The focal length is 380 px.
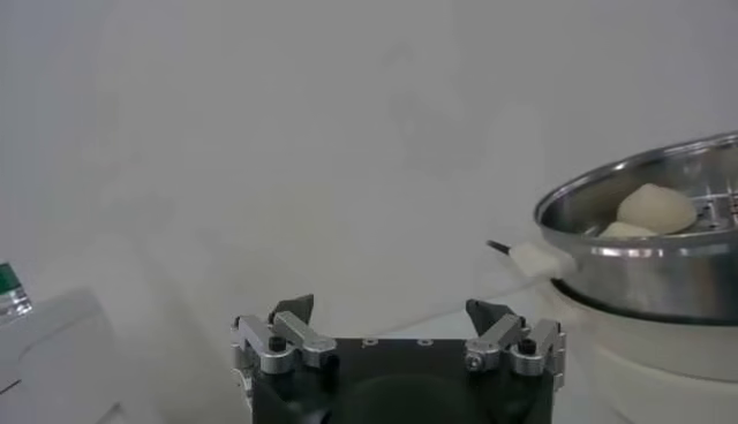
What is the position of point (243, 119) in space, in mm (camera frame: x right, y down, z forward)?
(-219, -163, 654)

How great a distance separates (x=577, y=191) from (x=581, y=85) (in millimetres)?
245

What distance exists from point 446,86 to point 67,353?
720 millimetres

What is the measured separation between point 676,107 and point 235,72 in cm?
75.1

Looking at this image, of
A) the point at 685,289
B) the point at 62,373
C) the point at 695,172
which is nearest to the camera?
the point at 685,289

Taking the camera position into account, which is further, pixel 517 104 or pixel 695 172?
pixel 517 104

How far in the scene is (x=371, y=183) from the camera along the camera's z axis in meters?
0.681

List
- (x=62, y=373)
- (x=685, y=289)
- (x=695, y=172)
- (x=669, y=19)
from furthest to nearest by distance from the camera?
(x=669, y=19) > (x=62, y=373) > (x=695, y=172) > (x=685, y=289)

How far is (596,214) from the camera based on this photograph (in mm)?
495

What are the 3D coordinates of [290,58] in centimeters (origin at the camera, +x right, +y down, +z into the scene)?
(-13.5, -25.9, 63.0)

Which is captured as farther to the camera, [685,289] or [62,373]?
[62,373]

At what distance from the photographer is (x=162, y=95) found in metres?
0.643

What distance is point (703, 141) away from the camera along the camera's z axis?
1.528ft

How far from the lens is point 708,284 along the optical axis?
28.0 centimetres

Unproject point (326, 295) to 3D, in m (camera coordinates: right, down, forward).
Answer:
(-0.085, 0.159, 0.736)

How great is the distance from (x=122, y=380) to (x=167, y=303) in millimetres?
149

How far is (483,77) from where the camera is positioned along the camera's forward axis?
63.5 centimetres

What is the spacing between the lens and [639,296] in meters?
0.320

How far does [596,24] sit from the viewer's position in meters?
0.611

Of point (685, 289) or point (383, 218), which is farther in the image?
point (383, 218)

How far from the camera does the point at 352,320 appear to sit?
2.456 ft

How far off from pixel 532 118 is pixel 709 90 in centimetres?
29.7

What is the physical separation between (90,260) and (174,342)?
224mm
